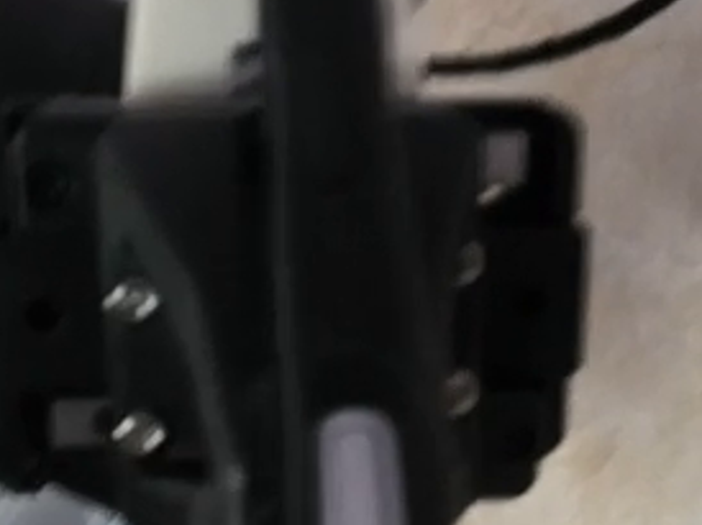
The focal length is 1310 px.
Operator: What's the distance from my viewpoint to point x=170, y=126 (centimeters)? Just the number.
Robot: 18.6
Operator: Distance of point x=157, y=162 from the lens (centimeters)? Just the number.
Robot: 17.9
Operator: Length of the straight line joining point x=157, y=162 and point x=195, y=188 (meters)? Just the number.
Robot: 0.008
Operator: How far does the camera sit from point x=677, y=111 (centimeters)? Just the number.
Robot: 45.6
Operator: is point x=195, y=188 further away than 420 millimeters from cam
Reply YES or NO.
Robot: NO
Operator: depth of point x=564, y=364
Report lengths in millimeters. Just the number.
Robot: 218
